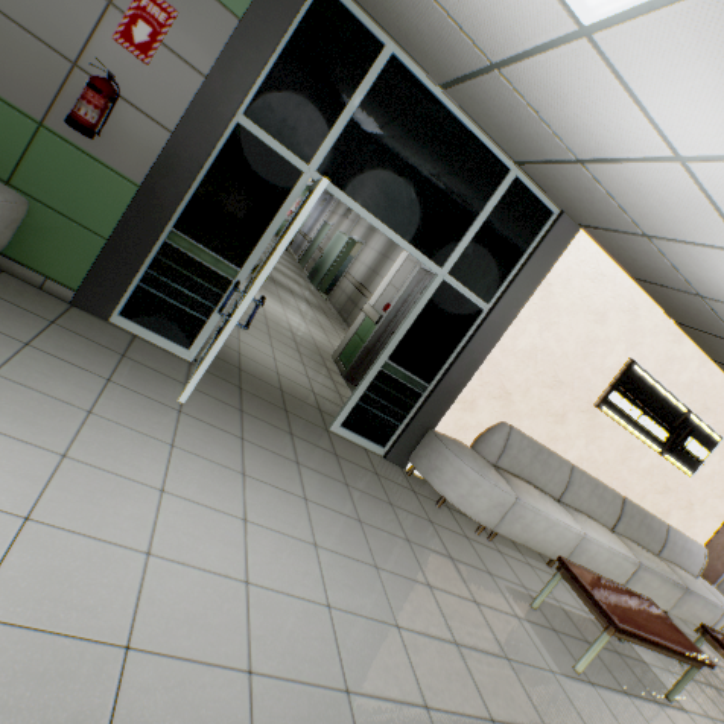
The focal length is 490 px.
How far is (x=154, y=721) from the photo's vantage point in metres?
1.72

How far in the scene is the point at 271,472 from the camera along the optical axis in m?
3.70

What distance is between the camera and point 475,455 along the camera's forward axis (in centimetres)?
523

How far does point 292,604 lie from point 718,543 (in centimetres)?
835

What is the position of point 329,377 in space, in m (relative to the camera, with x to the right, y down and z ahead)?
(-0.43, 0.24, 7.18)

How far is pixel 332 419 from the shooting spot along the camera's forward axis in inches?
221

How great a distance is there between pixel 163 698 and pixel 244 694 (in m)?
0.32

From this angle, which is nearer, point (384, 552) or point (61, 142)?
point (384, 552)

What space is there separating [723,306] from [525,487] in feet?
8.98

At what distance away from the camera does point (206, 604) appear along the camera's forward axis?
2.27 meters

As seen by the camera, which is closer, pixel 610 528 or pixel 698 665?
pixel 698 665

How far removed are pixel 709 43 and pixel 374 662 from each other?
333cm

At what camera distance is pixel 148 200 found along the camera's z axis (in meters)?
4.11

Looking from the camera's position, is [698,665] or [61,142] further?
[698,665]

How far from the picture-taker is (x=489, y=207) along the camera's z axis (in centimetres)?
478

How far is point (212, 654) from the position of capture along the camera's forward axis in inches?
81.2

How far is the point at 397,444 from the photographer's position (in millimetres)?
5427

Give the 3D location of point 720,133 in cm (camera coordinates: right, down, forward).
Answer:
(189, -121, 238)

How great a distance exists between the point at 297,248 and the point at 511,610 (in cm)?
2131

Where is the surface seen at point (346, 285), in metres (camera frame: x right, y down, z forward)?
(-0.37, -2.22, 14.24)

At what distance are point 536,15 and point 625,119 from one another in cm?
82

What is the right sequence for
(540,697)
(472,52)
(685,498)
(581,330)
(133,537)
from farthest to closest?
(685,498) > (581,330) > (472,52) > (540,697) > (133,537)

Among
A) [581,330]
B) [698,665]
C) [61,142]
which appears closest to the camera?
[61,142]
